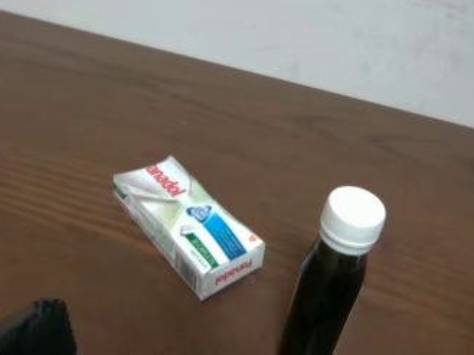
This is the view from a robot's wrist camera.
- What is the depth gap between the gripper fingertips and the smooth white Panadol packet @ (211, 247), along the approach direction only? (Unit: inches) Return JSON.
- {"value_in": 6.6}
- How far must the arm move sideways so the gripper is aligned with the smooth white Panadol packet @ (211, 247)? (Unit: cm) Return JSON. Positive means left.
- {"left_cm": 4.5}
